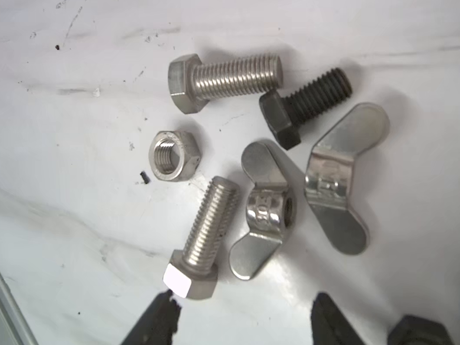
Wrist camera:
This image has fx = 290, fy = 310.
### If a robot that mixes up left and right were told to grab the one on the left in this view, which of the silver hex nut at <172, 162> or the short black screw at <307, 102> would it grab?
The short black screw.

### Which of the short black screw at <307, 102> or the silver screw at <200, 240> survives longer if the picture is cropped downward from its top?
The silver screw.

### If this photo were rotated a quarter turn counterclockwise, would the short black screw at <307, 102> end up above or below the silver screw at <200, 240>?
Above.

